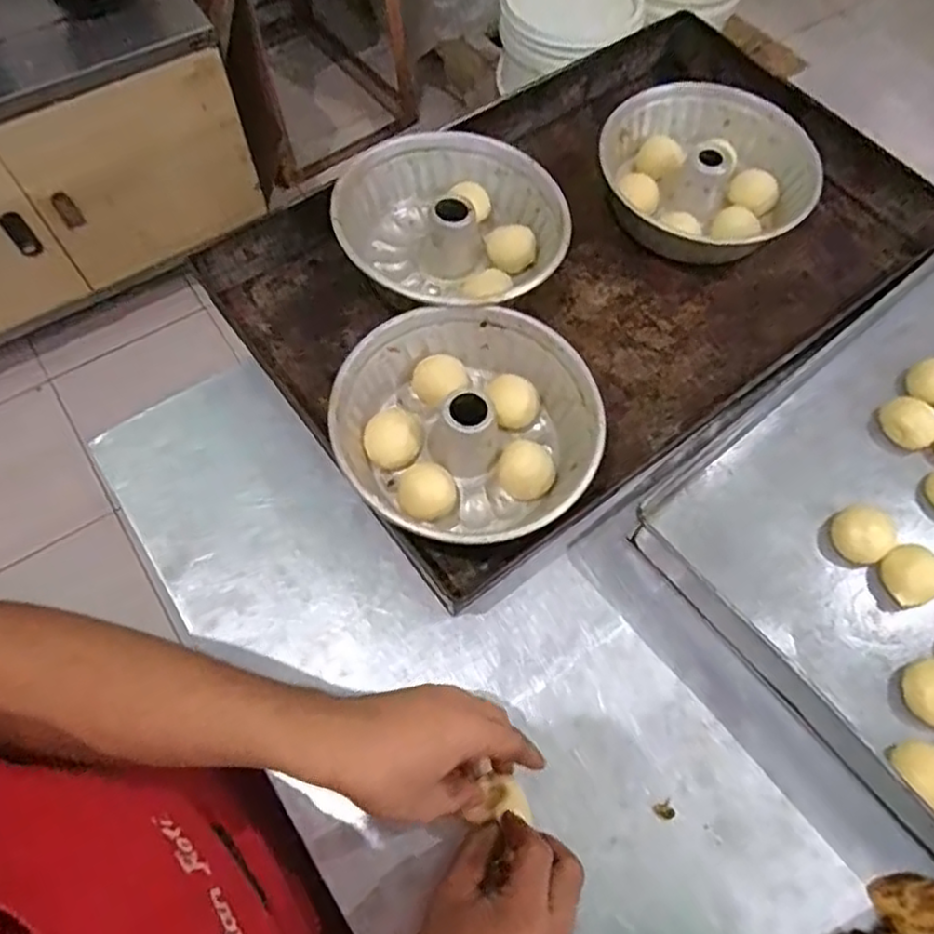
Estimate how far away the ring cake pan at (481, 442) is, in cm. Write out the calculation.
Opposite edges: (328, 424), (607, 424)
Physical size ≈ 24.1 cm
Size in the image = 607 − 328 = 279 px
Focal length ≈ 680 px
Distance from the camera = focal length × physical size ÷ size in the image = 680 × 24.1 ÷ 279 = 58.7 cm
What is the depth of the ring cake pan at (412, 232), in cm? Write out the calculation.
Opposite edges: (331, 218), (572, 218)
Physical size ≈ 23.9 cm
Size in the image = 572 − 331 = 241 px
Distance from the camera = focal length × physical size ÷ size in the image = 680 × 23.9 ÷ 241 = 67.4 cm
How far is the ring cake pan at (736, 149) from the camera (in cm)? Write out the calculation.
Opposite edges: (601, 172), (823, 172)
Physical size ≈ 23.6 cm
Size in the image = 823 − 601 = 222 px
Distance from the camera = focal length × physical size ÷ size in the image = 680 × 23.6 ÷ 222 = 72.3 cm
